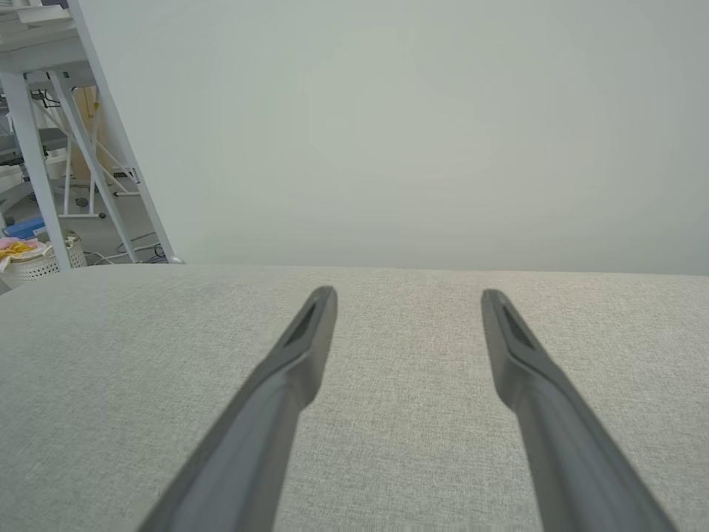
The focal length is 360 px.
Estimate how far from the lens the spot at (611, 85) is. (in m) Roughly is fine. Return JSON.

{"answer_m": 0.46}

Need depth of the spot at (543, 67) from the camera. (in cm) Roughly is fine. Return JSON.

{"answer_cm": 48}

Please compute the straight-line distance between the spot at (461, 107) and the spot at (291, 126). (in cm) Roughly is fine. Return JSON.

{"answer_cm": 30}

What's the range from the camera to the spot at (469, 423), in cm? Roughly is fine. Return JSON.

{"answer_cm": 24}

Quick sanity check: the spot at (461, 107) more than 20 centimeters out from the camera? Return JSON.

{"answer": true}

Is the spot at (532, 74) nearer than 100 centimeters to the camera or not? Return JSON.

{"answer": true}

